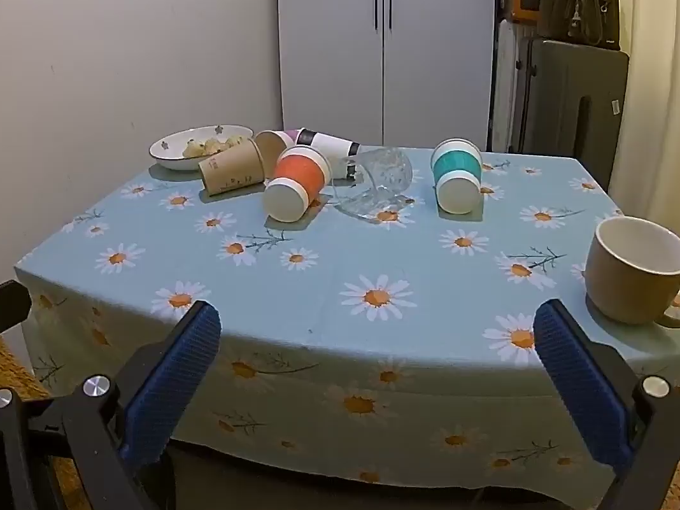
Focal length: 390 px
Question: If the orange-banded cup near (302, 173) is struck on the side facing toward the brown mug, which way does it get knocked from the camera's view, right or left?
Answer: left

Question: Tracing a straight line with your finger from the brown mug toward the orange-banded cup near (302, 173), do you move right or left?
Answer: left

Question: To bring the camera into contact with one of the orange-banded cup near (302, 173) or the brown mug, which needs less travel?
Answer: the brown mug

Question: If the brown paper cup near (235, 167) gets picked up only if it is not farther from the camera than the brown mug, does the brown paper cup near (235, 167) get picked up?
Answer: no

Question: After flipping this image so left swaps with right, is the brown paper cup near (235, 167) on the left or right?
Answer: right

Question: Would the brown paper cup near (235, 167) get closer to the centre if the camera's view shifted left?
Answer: yes

